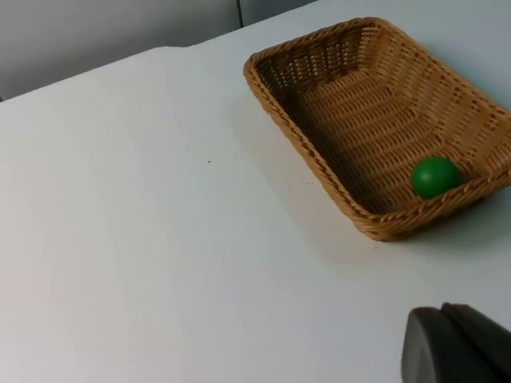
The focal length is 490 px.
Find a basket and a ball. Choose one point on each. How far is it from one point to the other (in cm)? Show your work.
Basket: at (362, 101), depth ≈ 59.5 cm
Ball: at (435, 175), depth ≈ 46.2 cm
Gap across the image ≈ 10.4 cm
Depth gap = 59.5 - 46.2 = 13.3 cm
Straight-line distance = √(gap across the image² + depth gap²) = √(10.4² + 13.3²) = 16.9 cm
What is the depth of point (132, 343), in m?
0.430
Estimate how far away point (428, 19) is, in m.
0.711
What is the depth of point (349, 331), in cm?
41.7
